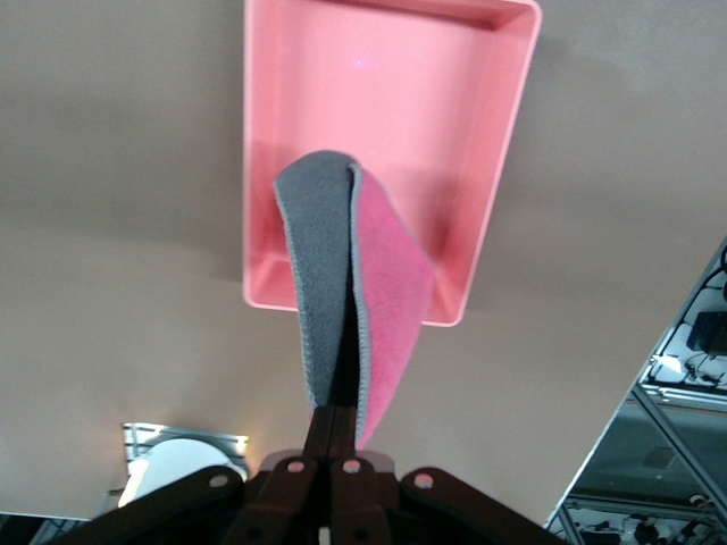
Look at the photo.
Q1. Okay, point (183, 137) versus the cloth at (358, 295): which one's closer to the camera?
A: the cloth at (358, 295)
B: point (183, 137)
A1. A

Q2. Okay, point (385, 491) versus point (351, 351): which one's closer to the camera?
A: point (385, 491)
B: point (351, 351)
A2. A

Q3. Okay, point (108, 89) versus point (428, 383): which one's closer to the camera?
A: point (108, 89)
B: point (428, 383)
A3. A

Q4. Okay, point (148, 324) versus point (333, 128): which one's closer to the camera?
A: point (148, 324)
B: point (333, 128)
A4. B

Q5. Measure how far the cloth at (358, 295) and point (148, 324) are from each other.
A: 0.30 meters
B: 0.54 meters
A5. B

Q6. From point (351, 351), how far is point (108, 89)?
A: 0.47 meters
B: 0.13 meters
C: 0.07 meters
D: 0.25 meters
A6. A

